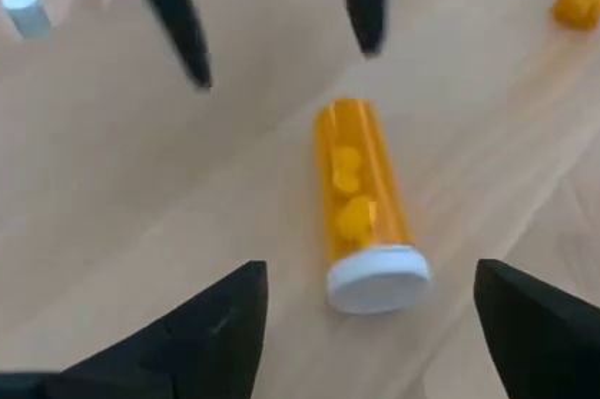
Input: Operator question: how far should I jog the arm left/right and up/down to center on the cap at (23, 7), in inches? Count right and down as positive.
Output: [-9.1, -2.7]
Input: Determine how far the end effector tips are from the small orange bottle at (378, 281). Give it in inches.
Output: 0.3
Input: How far does the hand have to reach forward to get level with the cap at (23, 7), in inches?
Output: 10.4
